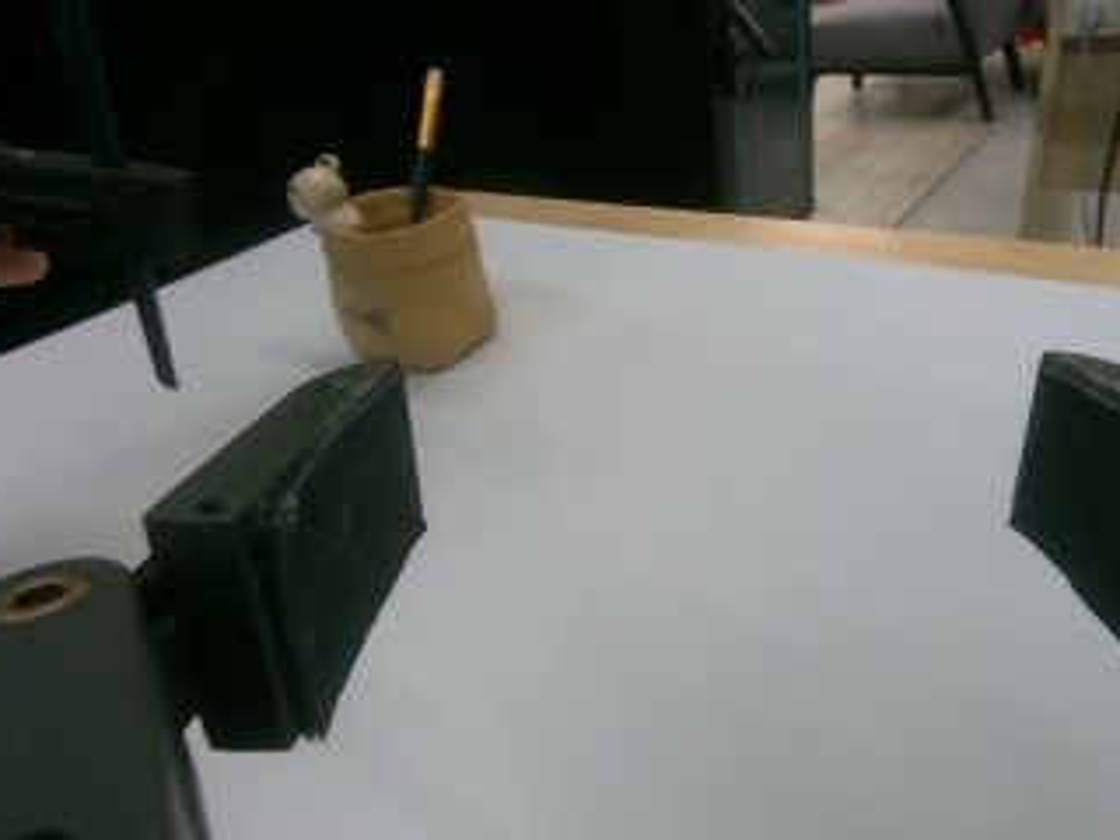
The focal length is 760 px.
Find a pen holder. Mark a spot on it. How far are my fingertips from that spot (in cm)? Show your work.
Where the fingertips would meet: pixel (724, 464), depth ~ 11.2 cm
Pen holder: pixel (411, 288), depth ~ 37.0 cm
Ahead = object depth - fingertip depth = 37.0 - 11.2 = 25.8 cm
Right of the fingertips ~ -13.2 cm
Down from the fingertips ~ -7.0 cm
Distance = sqrt(ahead**2 + right**2 + down**2) = sqrt(25.8**2 + (-13.2)**2 + (-7.0)**2) = 29.8 cm
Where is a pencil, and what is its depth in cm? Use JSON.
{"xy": [421, 169], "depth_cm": 39.9}
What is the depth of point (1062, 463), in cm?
9.5
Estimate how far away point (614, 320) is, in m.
0.42
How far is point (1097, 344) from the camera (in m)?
0.34
